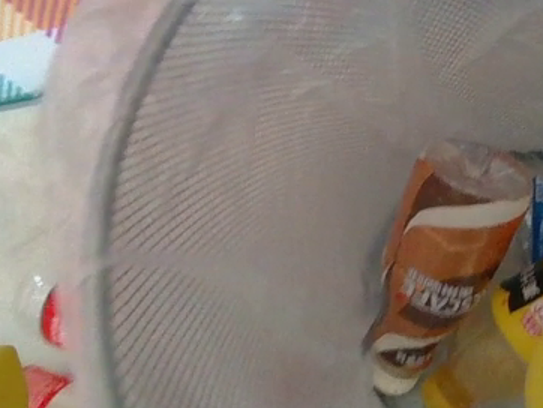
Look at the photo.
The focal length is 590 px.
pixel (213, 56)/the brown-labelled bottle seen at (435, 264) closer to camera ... pixel (213, 56)
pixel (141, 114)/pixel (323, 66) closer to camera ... pixel (141, 114)
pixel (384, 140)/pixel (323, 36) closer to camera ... pixel (323, 36)
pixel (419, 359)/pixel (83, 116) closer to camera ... pixel (83, 116)
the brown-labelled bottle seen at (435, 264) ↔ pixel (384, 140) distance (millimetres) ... 69
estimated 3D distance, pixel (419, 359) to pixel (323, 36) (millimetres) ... 209
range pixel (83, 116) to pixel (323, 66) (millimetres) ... 102
